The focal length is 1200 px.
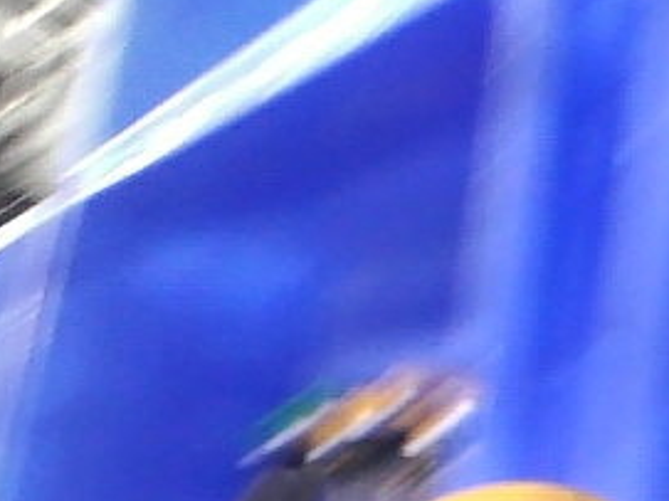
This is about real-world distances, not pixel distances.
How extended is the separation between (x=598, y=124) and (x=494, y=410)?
73mm

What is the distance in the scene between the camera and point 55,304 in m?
0.633

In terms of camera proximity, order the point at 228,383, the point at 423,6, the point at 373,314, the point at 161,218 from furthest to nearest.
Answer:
the point at 228,383 → the point at 373,314 → the point at 161,218 → the point at 423,6

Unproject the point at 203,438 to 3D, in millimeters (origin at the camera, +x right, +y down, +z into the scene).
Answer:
(-68, 99, 660)

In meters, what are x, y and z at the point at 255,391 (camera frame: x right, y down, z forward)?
(-0.042, 0.076, 0.674)

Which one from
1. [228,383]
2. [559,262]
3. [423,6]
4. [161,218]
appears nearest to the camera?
[559,262]

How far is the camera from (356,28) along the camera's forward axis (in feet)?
1.136

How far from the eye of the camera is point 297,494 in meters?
0.108

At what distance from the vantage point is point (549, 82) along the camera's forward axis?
0.873 feet

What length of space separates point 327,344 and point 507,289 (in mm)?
400

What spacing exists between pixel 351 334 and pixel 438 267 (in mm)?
91

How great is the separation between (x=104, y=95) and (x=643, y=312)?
0.451 metres

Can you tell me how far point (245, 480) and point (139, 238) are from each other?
0.148m

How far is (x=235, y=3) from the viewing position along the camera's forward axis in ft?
2.210

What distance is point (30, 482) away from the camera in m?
0.625

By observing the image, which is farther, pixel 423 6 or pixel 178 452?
pixel 178 452

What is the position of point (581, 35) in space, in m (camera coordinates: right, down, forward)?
(0.057, -0.050, 0.275)

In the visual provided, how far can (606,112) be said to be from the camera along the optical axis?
0.903 feet

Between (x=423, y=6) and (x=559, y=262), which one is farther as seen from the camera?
(x=423, y=6)

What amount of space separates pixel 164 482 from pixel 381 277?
0.163 m

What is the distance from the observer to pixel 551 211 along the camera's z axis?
0.263m

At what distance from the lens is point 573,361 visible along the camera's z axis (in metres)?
0.259
